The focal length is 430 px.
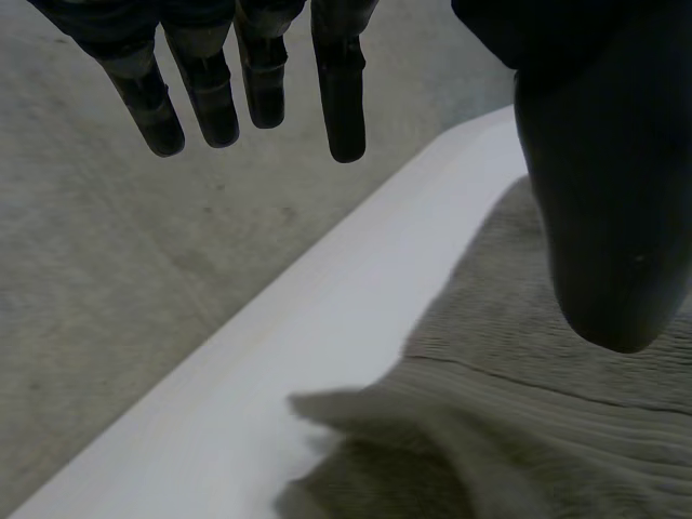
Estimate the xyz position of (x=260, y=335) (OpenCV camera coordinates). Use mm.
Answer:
(-111, 93, 543)

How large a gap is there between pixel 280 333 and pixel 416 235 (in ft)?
0.717

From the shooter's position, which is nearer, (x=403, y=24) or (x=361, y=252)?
(x=361, y=252)

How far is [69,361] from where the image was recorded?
525 millimetres

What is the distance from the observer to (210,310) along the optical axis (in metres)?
0.631

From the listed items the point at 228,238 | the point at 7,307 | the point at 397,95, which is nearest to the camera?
the point at 7,307

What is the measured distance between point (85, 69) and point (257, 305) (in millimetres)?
385

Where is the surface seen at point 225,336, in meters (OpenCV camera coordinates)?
(-0.171, 0.103, 0.595)

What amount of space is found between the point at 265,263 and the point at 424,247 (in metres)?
0.278

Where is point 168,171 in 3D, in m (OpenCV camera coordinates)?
(-0.254, -0.131, 0.601)

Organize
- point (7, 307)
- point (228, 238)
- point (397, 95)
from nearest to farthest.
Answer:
1. point (7, 307)
2. point (228, 238)
3. point (397, 95)

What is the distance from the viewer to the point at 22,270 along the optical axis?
0.501 metres

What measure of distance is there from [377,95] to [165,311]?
56.3 centimetres

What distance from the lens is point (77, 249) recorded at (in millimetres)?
534

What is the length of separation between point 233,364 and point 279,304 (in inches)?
4.38

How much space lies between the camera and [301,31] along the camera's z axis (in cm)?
73.4

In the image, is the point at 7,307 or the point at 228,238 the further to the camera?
the point at 228,238

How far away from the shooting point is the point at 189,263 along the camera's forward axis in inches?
24.22

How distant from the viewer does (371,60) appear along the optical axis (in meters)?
0.823

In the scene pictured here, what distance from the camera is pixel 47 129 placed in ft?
1.701

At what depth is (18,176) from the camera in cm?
50.1

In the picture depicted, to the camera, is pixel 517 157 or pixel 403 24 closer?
pixel 517 157

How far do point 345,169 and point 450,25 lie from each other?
474 millimetres
